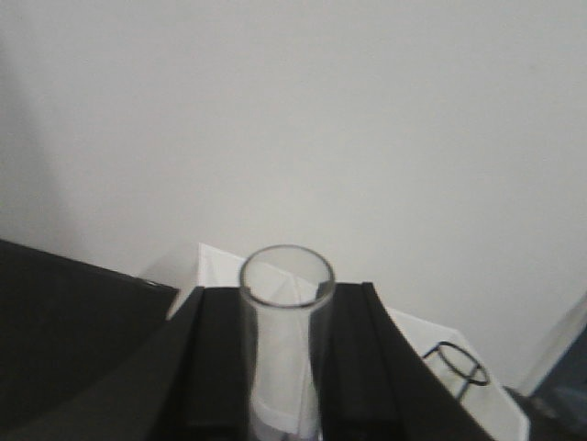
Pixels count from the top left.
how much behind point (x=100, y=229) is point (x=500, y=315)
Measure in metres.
around 0.213 m
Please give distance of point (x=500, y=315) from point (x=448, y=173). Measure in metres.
around 0.331 m
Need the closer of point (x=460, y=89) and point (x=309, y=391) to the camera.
point (x=309, y=391)
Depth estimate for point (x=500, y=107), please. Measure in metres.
around 0.693 m
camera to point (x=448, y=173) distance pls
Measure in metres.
around 0.720 m
